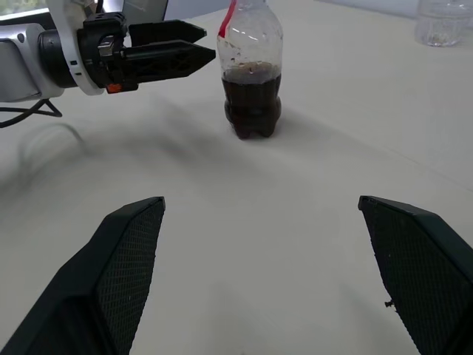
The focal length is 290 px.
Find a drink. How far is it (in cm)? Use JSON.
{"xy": [252, 84], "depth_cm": 27.5}
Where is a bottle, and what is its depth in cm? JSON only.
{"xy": [250, 33], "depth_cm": 25.2}
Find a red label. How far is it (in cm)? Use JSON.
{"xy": [222, 32], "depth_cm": 25.7}
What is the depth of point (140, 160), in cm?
31.9
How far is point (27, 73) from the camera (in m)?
0.248
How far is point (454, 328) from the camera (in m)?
0.060
